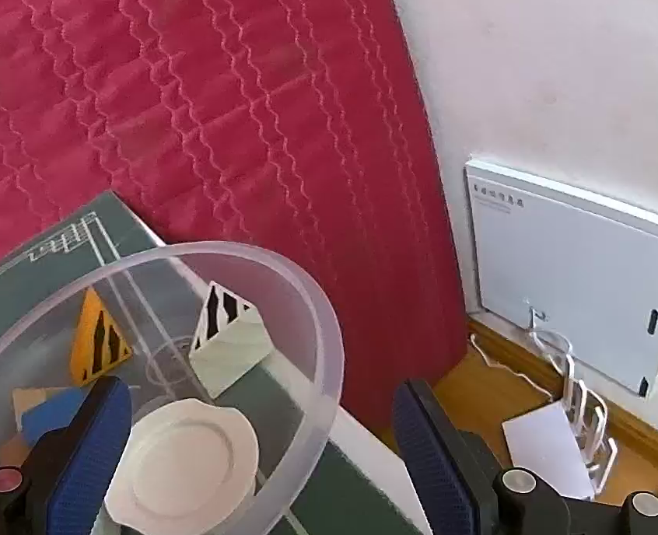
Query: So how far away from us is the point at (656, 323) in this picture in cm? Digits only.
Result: 58.8
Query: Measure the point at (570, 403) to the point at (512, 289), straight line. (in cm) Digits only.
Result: 25.7
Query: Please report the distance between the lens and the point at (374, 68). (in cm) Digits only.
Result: 68.0
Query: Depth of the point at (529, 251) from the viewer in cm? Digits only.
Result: 76.1
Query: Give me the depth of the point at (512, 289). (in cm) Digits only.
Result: 85.5
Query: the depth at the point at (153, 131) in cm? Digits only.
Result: 52.6
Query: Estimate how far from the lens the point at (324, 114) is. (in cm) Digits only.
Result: 65.0
